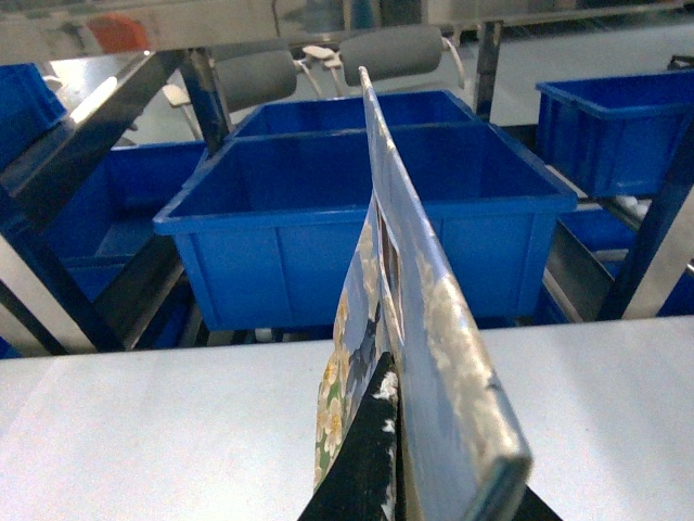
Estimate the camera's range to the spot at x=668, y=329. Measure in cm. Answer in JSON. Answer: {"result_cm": 47.0}
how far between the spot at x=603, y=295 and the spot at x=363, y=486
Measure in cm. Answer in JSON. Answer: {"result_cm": 57.4}
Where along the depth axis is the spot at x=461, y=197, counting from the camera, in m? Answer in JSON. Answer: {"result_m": 0.808}
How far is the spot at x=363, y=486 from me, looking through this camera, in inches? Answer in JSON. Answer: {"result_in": 2.5}
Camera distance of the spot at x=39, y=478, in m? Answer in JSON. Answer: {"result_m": 0.404}
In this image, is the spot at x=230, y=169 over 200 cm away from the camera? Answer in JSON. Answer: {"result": false}
